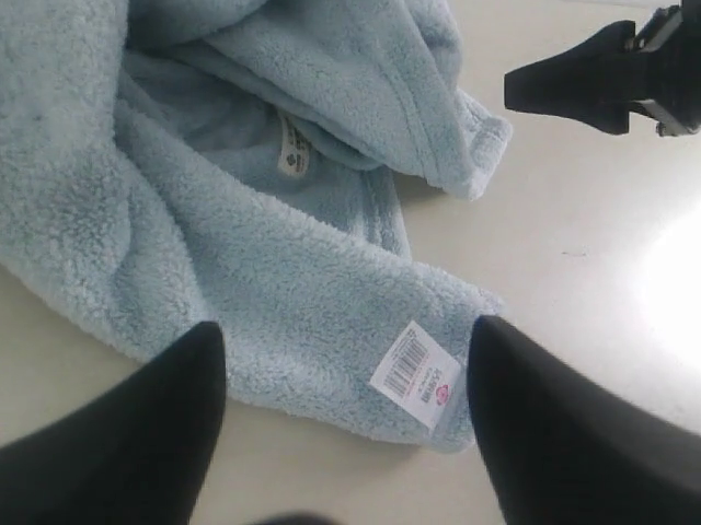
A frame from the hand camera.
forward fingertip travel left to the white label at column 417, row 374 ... 3.4 in
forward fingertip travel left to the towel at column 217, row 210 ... 4.1 in
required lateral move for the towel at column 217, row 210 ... left
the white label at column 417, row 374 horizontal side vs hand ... right
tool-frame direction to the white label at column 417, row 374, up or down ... down
